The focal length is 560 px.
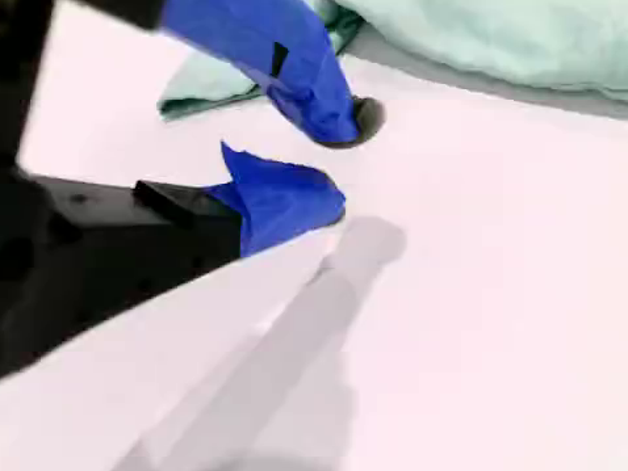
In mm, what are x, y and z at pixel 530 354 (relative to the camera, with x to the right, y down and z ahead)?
(46, 28, 118)

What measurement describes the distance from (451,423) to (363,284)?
45mm

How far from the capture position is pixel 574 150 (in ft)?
0.47

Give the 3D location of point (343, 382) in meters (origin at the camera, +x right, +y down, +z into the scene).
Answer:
(0.007, 0.038, 0.135)

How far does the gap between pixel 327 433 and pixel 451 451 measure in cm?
2.9

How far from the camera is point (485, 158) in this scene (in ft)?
0.52

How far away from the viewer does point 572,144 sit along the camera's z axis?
0.478 ft

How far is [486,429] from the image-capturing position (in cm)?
11.5

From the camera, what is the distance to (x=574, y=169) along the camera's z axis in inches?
5.52

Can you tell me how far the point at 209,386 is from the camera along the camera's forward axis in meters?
0.15

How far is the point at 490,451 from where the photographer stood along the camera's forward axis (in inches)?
4.44

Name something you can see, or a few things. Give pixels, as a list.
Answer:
- sleeve [210, 80]

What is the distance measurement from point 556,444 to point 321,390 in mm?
54

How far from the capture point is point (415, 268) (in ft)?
0.48
